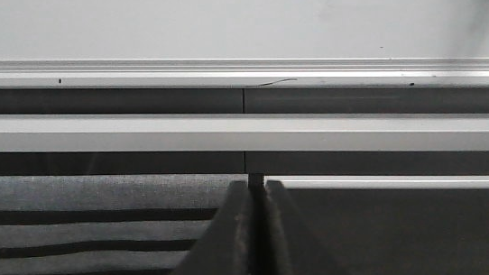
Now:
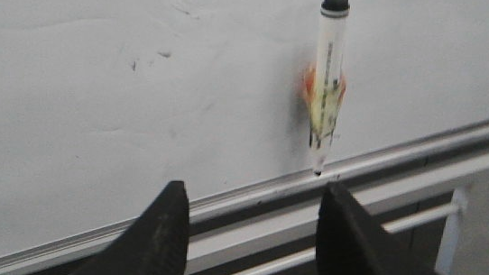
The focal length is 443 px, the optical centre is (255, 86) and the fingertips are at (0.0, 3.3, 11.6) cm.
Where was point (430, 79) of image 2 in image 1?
out of view
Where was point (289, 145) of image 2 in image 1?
[470, 18]
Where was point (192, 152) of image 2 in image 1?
out of view
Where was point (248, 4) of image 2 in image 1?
out of view
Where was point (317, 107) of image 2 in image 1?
out of view
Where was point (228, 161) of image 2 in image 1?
[394, 18]
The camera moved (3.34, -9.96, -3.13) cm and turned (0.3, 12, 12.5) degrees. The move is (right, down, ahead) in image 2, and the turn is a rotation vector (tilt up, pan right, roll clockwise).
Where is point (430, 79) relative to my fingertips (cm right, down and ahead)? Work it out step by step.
Same point in image 1: out of view, so can't triangulate
Estimated depth ≈ 32.0 cm
Right of the camera = (x − centre x) × depth ÷ focal length = (430 − 255) × 32.0 ÷ 443 = 12.6 cm
Down from the camera = (y − centre y) × depth ÷ focal length = (79 − 86) × 32.0 ÷ 443 = -0.5 cm
Offset = (right, down, depth) − fingertips = (12.6, -0.5, 32.0) − (0.0, 3.3, 11.6) = (12.6, -3.8, 20.4) cm
If I closed now, would that point be between the fingertips? no
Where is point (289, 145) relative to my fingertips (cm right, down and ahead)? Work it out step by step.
Same point in image 1: (470, 18)
Lens distortion: small
Without the rotation = (470, 18) rotated by (-0.3, -12, -12.5) degrees = (347, -7)
Parallax in y = -7 − 145 = -152 px
Pixels from centre = -7 − 86 = -93 px
Depth = (focal length × move down − pixels from centre × move ahead) ÷ parallax = (443 × (-9.96) − (-93) × (-3.13)) ÷ (-152) = (-4412.28 − 291.09) ÷ (-152) = -4703.37 ÷ (-152) = 30.9 cm
Right of the camera = (x − centre x) × depth ÷ focal length = (289 − 255) × 30.9 ÷ 443 = 2.4 cm
Down from the camera = (y − centre y) × depth ÷ focal length = (145 − 86) × 30.9 ÷ 443 = 4.1 cm
Offset = (right, down, depth) − fingertips = (2.4, 4.1, 30.9) − (0.0, 3.3, 11.6) = (2.4, 0.8, 19.3) cm
If I closed now, would that point be between the fingertips? no
